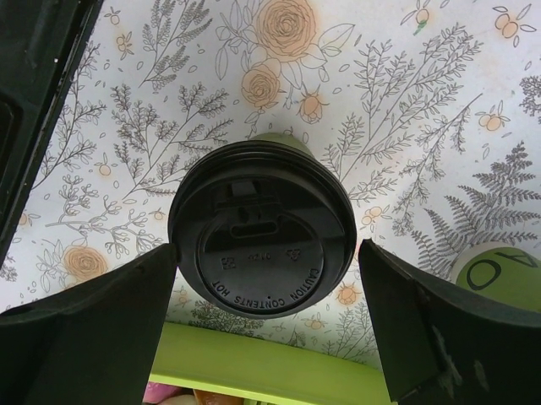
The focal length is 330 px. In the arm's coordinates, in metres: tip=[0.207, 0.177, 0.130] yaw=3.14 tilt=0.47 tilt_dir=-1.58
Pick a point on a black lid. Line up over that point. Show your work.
Black lid: at (264, 235)
Spot straight below the gripper: (267, 248)
Offset right in the picture ≈ -0.001 m
Offset up in the picture ≈ 0.006 m
Picture right, in the arm's axes = (cos(yaw), sin(yaw)) = (cos(3.14), sin(3.14)) = (-1.000, 0.002)
Picture up, in the arm's axes = (-sin(yaw), cos(yaw)) = (-0.002, -1.000)
Move = offset right × picture right + offset up × picture up = -0.001 × (-1.000, 0.002) + 0.006 × (-0.002, -1.000) = (0.001, -0.006) m
New position = tip + move = (0.207, 0.177) + (0.001, -0.006) = (0.208, 0.171) m
Length of the move = √(0.001² + (-0.006)²) = 0.006 m
Lined up to begin with (within 0.02 m)? 0.006 < 0.02, so yes
